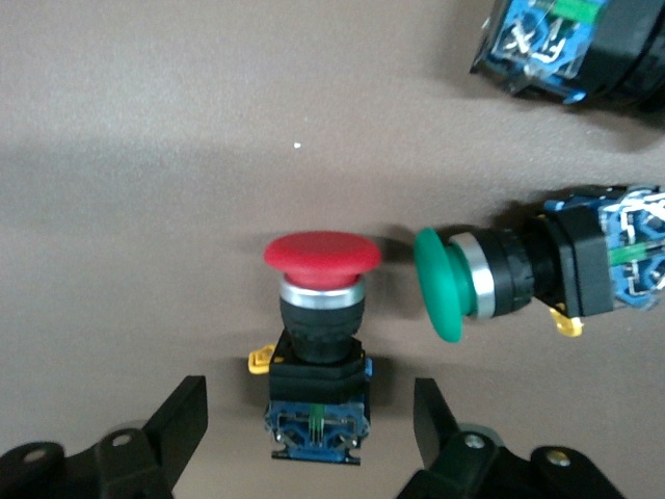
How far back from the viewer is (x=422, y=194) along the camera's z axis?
147 millimetres

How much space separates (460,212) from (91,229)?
14.3cm

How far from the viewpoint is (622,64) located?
0.357 ft

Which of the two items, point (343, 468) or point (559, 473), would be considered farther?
point (343, 468)

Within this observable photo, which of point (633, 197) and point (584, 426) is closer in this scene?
point (633, 197)

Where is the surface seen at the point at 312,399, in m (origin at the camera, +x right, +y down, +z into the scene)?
(-0.008, 0.050, 0.137)

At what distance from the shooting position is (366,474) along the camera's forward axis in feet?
0.571

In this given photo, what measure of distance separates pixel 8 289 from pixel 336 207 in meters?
0.142

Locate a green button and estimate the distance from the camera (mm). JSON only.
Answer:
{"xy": [510, 283], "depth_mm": 121}

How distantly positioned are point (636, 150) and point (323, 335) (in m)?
0.124

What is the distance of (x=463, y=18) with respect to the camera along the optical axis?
0.437ft

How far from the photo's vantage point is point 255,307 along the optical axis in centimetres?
16.1

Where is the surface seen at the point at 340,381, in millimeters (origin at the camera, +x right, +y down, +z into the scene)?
(1, 43, 135)

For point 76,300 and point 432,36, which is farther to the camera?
point 76,300

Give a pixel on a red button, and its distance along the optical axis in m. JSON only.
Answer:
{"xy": [318, 347], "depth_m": 0.135}

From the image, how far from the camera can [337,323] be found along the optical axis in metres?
0.131

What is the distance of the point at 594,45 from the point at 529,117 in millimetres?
33

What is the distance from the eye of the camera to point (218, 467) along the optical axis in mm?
179

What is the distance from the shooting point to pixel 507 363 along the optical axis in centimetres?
15.8
